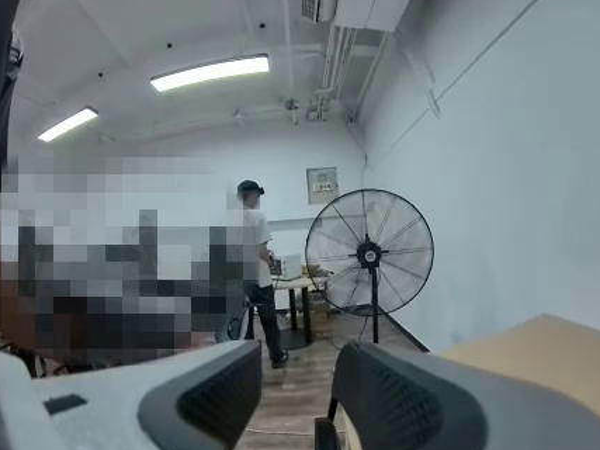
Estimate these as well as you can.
From the viewpoint of this photo, the fan at (368,242) is one hundred thirty centimetres away.
The real width of the fan at (368,242) is roughly eighty centimetres.
